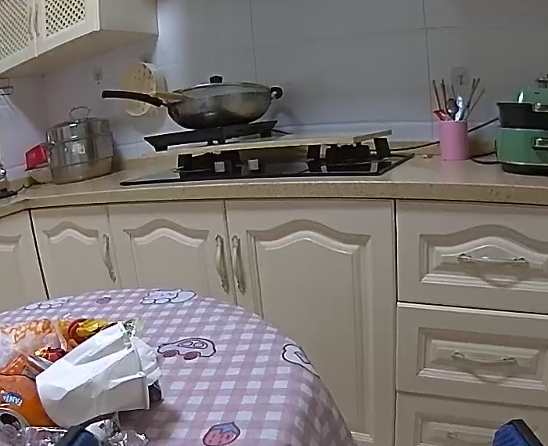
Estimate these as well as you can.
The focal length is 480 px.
> Report the depth difference of the spot at pixel (210, 56) with respect to the spot at pixel (279, 266). Measure in m. Answer in JSON.
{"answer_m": 0.603}
> What is the true 3D distance from the spot at pixel (210, 56) to the spot at pixel (45, 50) (m)? Answer in JSON.
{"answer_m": 0.679}
> Under 2.6 meters from the camera, the spot at pixel (45, 50)? Answer in JSON.
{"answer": true}
> Depth-wise, the spot at pixel (113, 331) or the spot at pixel (347, 404): which comes first? Answer in JSON.
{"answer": "spot at pixel (113, 331)"}
> How far does the spot at pixel (387, 353) lie from the point of view of this shot (m)? Answer in JSON.
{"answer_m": 1.044}
> I'm wondering how far the spot at pixel (387, 353) is from the spot at pixel (113, 331). Measure in m. Answer in JSON.
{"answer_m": 0.798}
> How far away from the viewer does the spot at pixel (241, 262) sit (m)? Answer in JSON.
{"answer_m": 1.166}
